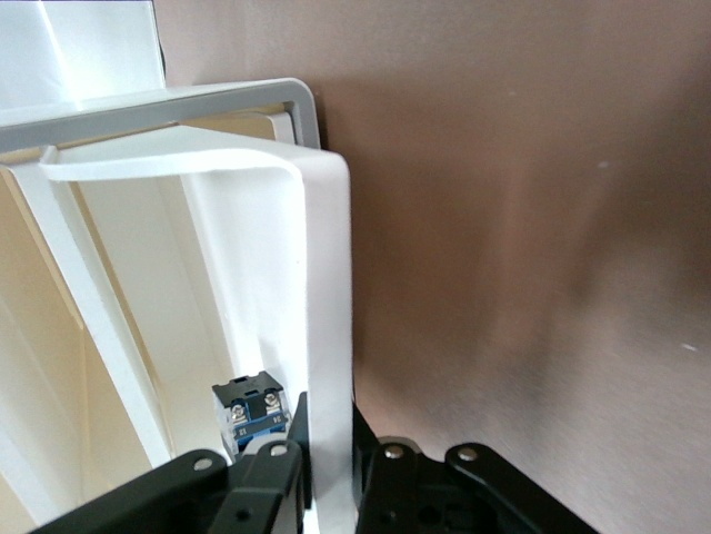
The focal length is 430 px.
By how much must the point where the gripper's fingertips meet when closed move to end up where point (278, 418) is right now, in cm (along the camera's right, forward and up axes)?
(-3.1, 5.8, -1.4)

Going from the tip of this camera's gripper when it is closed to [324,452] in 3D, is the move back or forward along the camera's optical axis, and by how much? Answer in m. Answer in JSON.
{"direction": "back", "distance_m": 0.035}

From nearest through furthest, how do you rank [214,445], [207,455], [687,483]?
[207,455], [687,483], [214,445]

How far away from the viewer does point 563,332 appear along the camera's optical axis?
0.162 metres

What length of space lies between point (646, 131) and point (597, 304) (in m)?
0.057

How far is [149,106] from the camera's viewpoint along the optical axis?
0.713ft

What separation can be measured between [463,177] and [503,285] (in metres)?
0.049

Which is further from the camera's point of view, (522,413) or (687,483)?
(522,413)

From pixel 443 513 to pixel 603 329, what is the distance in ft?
0.284

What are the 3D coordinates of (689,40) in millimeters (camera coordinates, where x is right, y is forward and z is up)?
(81, 105, 57)

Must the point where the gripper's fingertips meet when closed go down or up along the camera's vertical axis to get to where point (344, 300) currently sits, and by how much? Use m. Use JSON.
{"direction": "up", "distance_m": 0.054}

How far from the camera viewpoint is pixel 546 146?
0.479 ft

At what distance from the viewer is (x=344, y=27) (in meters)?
0.226

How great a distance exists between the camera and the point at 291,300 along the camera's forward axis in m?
0.216

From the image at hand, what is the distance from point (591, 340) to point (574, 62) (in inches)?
3.65

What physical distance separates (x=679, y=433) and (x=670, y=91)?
0.337 feet

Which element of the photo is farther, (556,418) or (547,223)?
(556,418)

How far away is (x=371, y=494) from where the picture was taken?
9.5 cm

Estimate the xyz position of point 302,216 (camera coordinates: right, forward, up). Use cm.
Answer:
(-1.4, 10.8, 1.4)

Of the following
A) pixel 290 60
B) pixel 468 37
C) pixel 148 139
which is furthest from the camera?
pixel 290 60

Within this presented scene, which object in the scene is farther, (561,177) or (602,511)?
(602,511)

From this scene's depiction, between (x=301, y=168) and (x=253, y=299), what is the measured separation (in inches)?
7.19

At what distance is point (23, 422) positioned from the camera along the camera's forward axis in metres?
0.243

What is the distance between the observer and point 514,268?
0.571 ft

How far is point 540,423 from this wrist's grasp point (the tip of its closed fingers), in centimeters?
9.2

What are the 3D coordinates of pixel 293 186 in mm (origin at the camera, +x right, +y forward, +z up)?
(-27, 178, 35)

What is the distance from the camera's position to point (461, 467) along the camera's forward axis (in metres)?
0.107
